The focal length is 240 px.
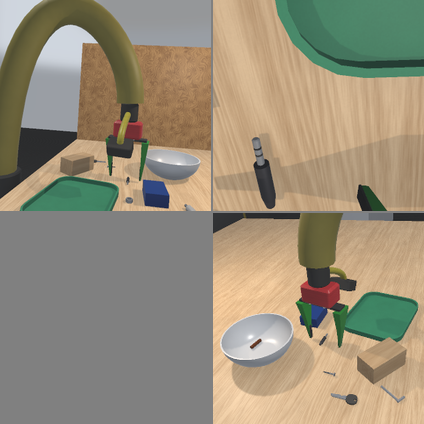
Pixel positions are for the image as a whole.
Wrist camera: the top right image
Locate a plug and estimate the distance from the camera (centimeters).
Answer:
(263, 176), 10.6 centimeters

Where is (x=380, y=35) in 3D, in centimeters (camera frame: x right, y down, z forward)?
(2.2, -2.5, 9.1)

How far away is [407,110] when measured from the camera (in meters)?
0.110

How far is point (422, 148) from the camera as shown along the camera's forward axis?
12.0cm

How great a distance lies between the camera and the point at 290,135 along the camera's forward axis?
0.107 meters

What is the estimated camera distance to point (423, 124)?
11.4cm

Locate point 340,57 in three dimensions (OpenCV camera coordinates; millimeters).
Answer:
(8, -18, 92)

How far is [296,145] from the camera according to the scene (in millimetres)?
110

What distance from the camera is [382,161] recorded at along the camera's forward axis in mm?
121

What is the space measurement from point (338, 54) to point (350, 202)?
8.2 cm

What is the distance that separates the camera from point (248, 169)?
112mm

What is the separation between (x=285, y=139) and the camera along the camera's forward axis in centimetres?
10.8
